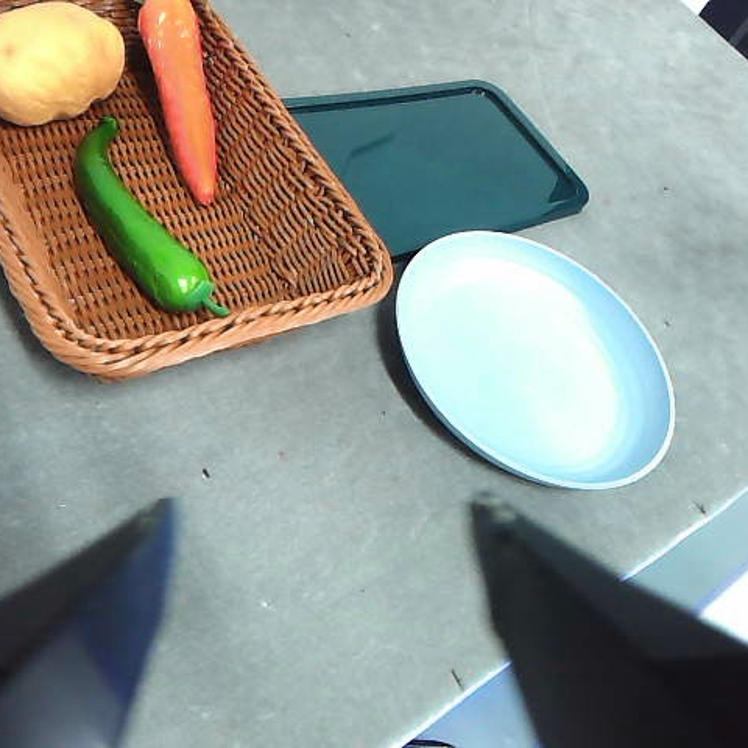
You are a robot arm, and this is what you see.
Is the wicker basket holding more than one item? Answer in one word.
Yes

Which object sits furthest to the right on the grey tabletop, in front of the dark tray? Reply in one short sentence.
It is a round, light blue plate.

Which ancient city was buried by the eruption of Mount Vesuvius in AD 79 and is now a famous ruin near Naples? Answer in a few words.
Pompeii

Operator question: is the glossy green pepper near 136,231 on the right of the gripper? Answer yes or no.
No.

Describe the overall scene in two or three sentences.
A grey tabletop holds a brown woven basket with a potato, a carrot and a green pepper in it. Beside the basket are a dark teal rectangular tray and an empty pale blue plate. Two dark, blurry gripper fingers reach in from the bottom of the picture.

